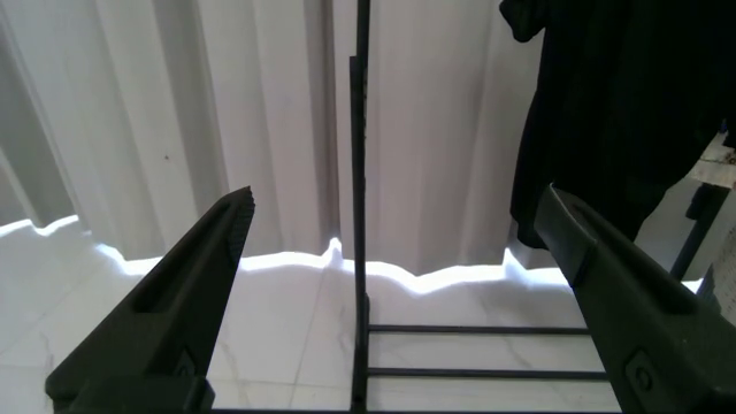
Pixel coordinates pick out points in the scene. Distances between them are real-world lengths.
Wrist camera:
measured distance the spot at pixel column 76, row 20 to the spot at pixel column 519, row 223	116.0 cm
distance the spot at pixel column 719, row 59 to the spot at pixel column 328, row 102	80.9 cm
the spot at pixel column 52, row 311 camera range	107.0 cm
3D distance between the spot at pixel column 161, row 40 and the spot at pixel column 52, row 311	83.3 cm
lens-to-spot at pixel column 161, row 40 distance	91.3 cm
